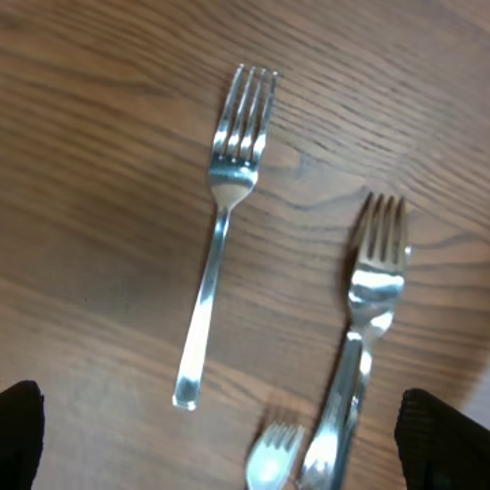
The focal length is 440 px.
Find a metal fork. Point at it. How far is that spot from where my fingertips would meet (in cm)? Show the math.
Where the fingertips would meet: pixel (219, 403), depth: about 9.5 cm
Metal fork: pixel (278, 444), depth: about 26.3 cm
Forward = object depth - fingertip depth = 26.3 - 9.5 = 16.8 cm
Right of the fingertips: about 3.3 cm
Down from the fingertips: about 8.4 cm
Total distance = sqrt(forward^2 + right^2 + down^2) = sqrt(16.8^2 + 3.3^2 + 8.4^2) = 19.1 cm
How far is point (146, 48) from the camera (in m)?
0.207
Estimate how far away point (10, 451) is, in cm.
8.0
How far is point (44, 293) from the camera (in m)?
0.236
